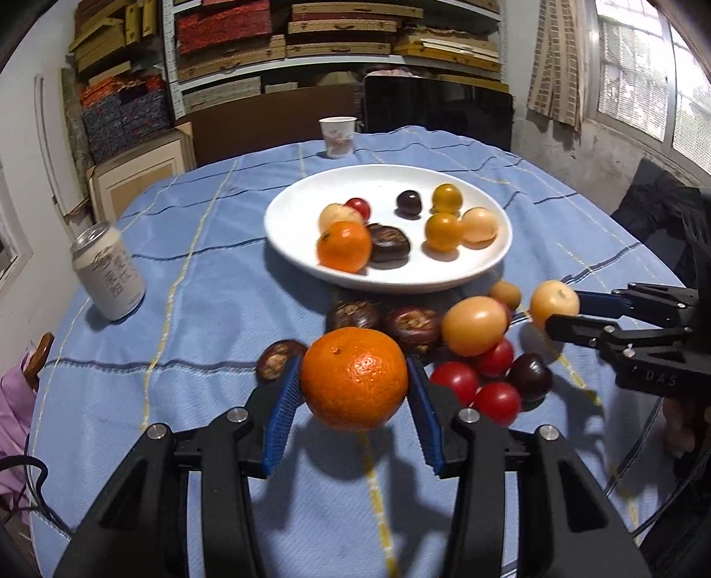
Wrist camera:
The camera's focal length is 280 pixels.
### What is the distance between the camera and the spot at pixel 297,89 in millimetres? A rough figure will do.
1073mm

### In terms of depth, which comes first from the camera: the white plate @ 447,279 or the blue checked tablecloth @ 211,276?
The white plate

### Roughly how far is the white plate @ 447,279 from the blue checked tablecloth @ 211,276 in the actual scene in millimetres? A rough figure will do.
218mm

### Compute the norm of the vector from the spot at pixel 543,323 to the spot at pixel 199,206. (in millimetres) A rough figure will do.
475mm

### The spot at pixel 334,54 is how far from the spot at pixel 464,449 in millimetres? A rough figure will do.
1541mm

